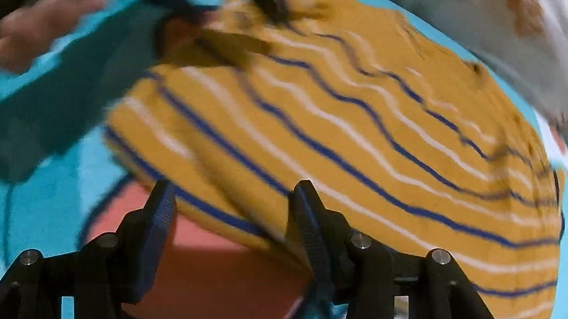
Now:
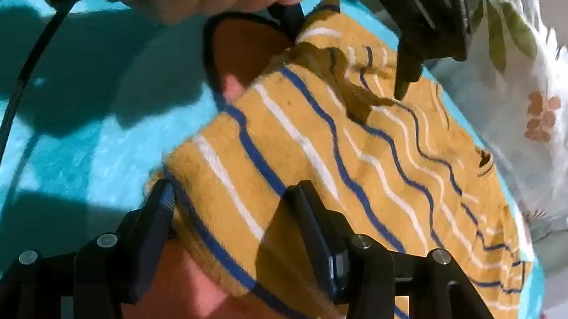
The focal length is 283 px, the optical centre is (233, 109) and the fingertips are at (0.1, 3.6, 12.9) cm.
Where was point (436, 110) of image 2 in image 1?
[395, 35]
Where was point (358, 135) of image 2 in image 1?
[273, 68]
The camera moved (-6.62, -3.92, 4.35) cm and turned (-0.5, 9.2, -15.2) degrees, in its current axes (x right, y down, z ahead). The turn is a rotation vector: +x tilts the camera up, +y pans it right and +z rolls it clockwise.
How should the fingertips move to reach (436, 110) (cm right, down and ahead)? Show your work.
In image 1: (395, 35)
Lens distortion: too large to triangulate
Estimated depth ≈ 23.1 cm
Right of the camera ≈ 20.4 cm
Down from the camera ≈ 0.1 cm
Offset = (right, down, depth) - fingertips = (20.4, 0.1, 23.1) - (0.1, 3.6, 12.9) = (20.3, -3.5, 10.2) cm
Between the fingers? no
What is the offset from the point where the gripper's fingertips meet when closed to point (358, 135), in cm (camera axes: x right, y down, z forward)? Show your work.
In image 1: (273, 68)
Lens distortion: small
Corrected for the turn = (273, 68) rotated by (0.5, -9.2, 15.2) degrees = (237, 72)
Disparity in x = 237 - 358 = -121 px
Pixels from centre = 237 - 233 = 4 px
Depth = (focal length · move right - pixels from centre · move ahead) / disparity = (283 · (-6.62) - 4 · 4.35) / (-121) = (-1873.46 - 17.4) / (-121) = -1890.86 / (-121) = 15.6 cm
Right of the camera ≈ 7.4 cm
Down from the camera ≈ 1.6 cm
Offset = (right, down, depth) - fingertips = (7.4, 1.6, 15.6) - (0.1, 3.6, 12.9) = (7.3, -2.0, 2.7) cm
Between the fingers? no
